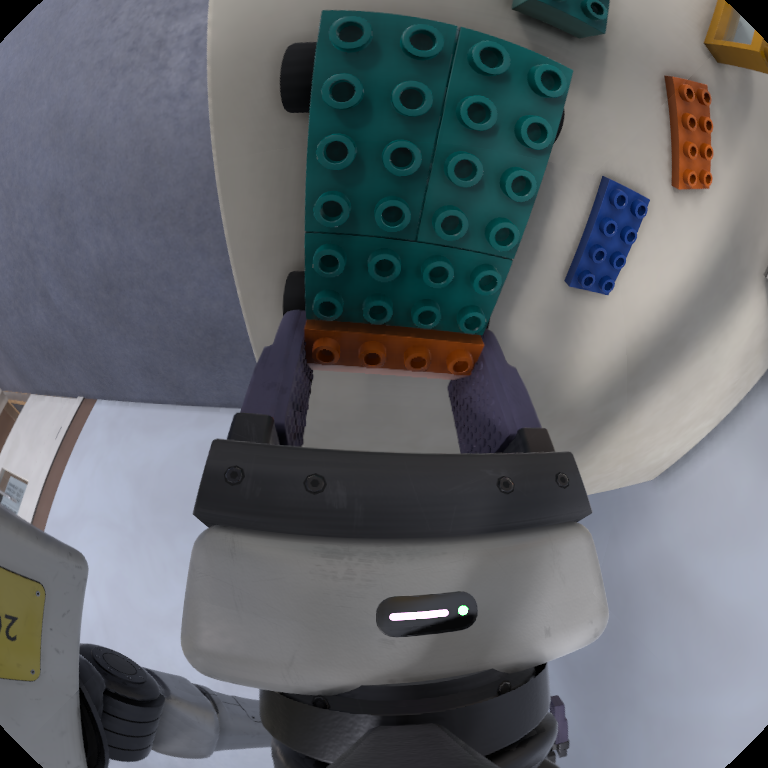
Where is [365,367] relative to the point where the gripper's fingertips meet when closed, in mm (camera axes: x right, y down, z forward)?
(-8, 7, -17)

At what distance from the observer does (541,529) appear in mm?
60

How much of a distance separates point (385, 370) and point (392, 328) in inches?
0.78

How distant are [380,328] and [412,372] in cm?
2.5

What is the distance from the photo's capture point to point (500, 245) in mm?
78

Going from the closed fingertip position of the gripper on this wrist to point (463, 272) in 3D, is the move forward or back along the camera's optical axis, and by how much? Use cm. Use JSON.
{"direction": "back", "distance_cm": 4.1}

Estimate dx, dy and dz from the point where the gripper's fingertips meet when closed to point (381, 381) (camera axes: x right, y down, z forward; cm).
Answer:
(-0.3, 1.1, 7.3)

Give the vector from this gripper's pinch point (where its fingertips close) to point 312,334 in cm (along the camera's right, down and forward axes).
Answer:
(-2.5, -0.4, -2.9)

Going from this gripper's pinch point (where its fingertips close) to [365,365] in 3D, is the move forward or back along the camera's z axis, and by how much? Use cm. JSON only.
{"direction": "back", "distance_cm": 2.4}

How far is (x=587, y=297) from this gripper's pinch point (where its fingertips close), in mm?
128

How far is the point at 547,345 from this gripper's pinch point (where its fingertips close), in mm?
117

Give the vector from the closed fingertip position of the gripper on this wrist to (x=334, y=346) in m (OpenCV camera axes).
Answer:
(-0.018, 0.001, -0.029)

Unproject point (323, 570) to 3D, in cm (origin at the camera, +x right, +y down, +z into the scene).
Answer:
(-1.1, 3.4, 4.8)

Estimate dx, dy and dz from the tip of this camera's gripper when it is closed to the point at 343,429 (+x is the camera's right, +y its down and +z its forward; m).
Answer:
(-0.034, 0.050, 0.114)

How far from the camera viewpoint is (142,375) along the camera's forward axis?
4.090 feet

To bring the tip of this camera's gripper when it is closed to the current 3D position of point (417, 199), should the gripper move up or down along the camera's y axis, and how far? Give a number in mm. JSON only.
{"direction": "up", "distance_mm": 36}

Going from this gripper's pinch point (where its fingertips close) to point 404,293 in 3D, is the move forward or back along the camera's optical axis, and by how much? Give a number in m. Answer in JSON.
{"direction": "back", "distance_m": 0.035}

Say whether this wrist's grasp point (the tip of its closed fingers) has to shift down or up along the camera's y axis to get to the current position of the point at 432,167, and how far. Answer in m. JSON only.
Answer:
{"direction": "up", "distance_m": 0.042}

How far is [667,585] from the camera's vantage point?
1.143 feet

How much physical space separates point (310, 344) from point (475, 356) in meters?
0.060
